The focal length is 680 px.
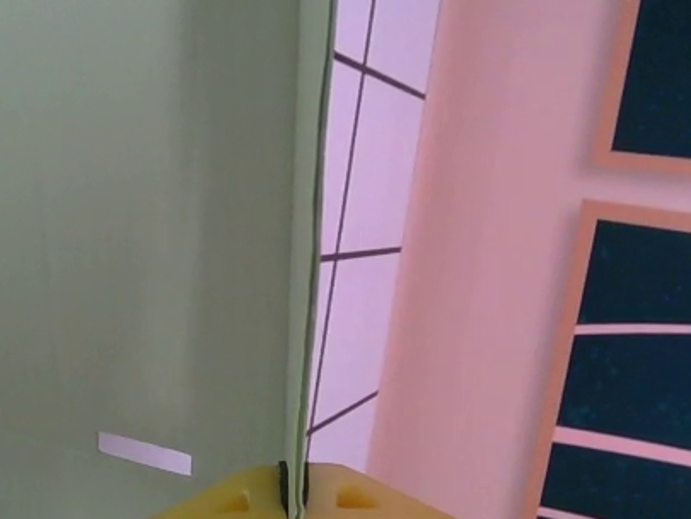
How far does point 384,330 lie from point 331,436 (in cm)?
8.3

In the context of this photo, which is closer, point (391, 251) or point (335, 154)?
point (335, 154)

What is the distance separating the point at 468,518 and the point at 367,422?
0.351ft

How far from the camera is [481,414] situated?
1.568 feet

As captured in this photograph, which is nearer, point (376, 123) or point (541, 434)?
point (376, 123)

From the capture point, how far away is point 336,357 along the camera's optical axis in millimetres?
392

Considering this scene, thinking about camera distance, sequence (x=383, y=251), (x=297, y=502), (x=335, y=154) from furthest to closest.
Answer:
(x=383, y=251)
(x=335, y=154)
(x=297, y=502)

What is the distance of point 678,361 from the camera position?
0.429 m

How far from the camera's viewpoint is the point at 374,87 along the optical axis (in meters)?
0.370

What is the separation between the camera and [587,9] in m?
0.437

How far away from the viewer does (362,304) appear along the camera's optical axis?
412mm

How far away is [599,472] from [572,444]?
0.075 feet

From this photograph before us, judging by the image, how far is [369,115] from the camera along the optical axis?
1.212ft

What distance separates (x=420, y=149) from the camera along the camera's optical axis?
462 mm

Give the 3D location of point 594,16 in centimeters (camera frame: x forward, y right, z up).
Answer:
(43.6, 15.5, 15.2)

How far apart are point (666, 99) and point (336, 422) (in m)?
0.278

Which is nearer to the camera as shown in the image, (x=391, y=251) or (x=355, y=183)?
(x=355, y=183)

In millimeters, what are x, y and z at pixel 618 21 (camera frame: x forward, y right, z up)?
(431, 167, 147)

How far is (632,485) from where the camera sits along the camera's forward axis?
443 millimetres

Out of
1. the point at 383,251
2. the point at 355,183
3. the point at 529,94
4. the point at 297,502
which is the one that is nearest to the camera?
the point at 297,502

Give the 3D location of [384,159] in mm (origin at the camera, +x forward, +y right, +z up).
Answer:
(400, 22, 59)

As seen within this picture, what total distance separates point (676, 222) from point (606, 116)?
7.7 centimetres
